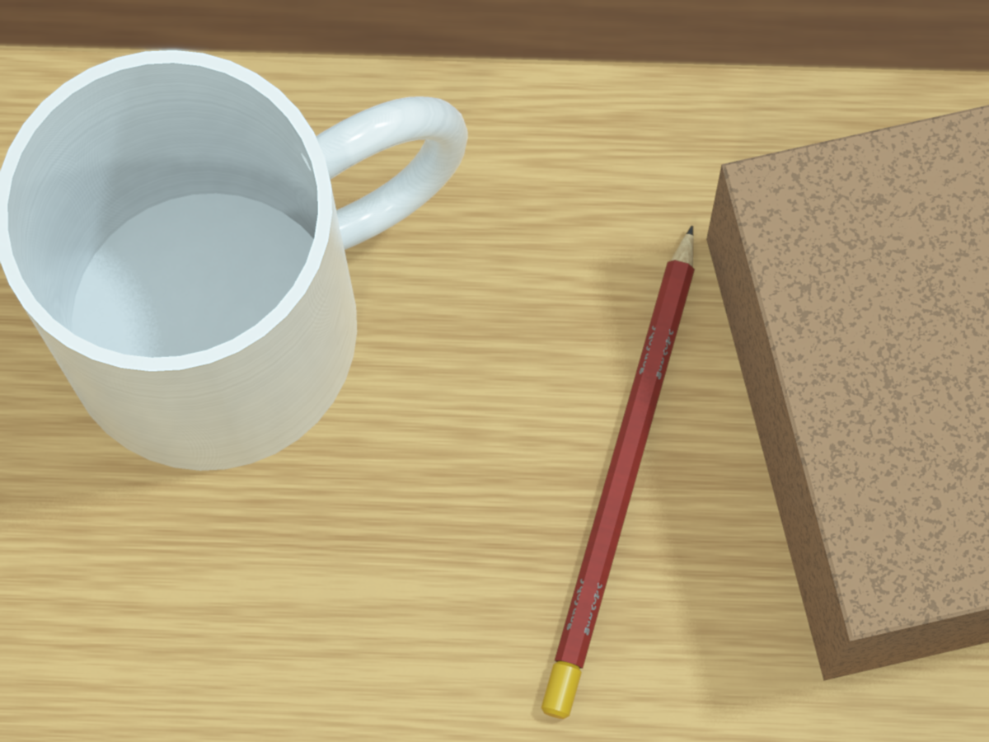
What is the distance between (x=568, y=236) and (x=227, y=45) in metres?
0.996

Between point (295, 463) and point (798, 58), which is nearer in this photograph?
point (295, 463)

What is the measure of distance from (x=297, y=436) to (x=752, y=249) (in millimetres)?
125

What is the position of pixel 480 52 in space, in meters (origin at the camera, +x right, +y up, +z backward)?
(-0.008, 0.194, -1.645)

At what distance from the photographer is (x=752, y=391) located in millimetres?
660

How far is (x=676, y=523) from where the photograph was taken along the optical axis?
0.663 metres

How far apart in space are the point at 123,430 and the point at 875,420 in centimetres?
17.9

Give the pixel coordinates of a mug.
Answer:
(201, 247)

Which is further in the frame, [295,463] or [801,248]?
[295,463]

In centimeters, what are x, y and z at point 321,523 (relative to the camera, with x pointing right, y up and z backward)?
(-4.2, -3.7, -66.4)

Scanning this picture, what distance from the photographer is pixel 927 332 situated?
24.26 inches

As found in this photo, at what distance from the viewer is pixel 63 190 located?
0.633m

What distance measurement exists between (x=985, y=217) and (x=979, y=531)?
0.244 feet

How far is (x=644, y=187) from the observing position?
27.02 inches

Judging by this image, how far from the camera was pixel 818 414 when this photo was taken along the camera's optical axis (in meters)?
0.611

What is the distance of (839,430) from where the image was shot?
610mm

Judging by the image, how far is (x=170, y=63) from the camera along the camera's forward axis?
1.968ft
